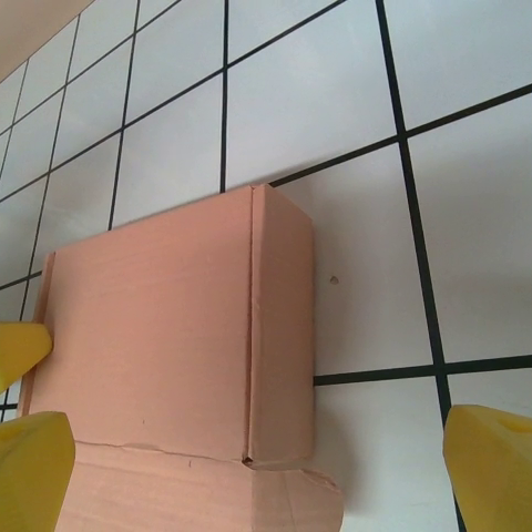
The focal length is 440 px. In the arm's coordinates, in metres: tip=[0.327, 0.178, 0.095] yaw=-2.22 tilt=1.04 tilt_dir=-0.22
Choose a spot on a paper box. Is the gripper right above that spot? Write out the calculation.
Paper box: at (176, 313)
Spot straight below the gripper: (394, 447)
Error right in the picture ≈ -0.065 m
Error up in the picture ≈ 0.052 m
Picture right, in the arm's axes = (cos(yaw), sin(yaw)) = (cos(-2.22), sin(-2.22)) = (-0.605, -0.797)
Picture up, in the arm's axes = (-sin(yaw), cos(yaw)) = (0.797, -0.605)
Move = error right × picture right + error up × picture up = -0.065 × (-0.605, -0.797) + 0.052 × (0.797, -0.605) = (0.081, 0.020) m
Target = tip + move = (0.327, 0.178) + (0.081, 0.020) = (0.408, 0.198) m
Distance to move = √(0.081² + 0.020²) = 0.083 m
Lined up (within 0.02 m)? 0.083 ≥ 0.02, so no
